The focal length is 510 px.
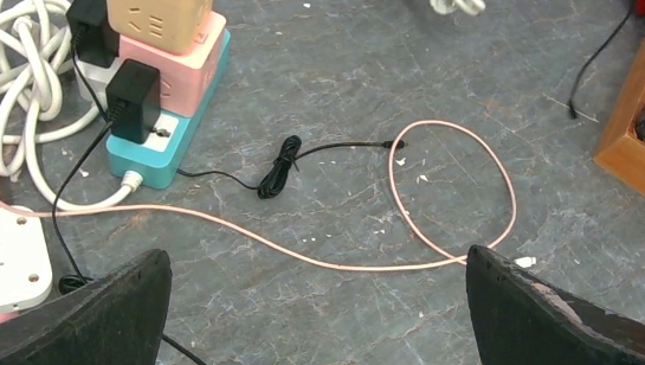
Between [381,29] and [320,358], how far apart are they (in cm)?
35.3

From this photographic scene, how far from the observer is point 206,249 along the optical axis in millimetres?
386

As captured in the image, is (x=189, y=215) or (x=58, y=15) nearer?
(x=189, y=215)

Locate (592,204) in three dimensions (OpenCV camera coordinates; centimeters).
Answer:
(26.5, 2.2, 50.1)

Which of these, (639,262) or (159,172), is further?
(639,262)

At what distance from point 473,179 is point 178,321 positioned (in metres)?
0.292

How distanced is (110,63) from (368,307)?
27.6 centimetres

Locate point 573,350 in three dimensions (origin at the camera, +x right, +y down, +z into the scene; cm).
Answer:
(4.2, 2.8, 8.5)

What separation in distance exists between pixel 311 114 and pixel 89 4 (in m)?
0.200

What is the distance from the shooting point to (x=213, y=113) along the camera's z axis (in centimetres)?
44.9

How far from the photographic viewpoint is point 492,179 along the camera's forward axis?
1.596ft

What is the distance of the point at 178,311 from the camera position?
35.9cm

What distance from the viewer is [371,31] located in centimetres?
54.7

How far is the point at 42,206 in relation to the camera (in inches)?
14.67

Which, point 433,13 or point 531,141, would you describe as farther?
point 433,13

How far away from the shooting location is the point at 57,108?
38.2 centimetres

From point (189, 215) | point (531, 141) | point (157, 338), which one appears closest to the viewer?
point (157, 338)

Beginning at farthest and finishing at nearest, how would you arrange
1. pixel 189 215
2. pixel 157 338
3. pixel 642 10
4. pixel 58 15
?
pixel 642 10 → pixel 58 15 → pixel 189 215 → pixel 157 338

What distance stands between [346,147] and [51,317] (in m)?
0.382

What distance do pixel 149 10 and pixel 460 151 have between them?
307mm

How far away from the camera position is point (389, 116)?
1.623 feet

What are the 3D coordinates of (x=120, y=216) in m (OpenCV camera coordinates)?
(-0.152, 0.025, 0.383)

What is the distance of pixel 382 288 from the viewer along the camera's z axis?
1.325ft
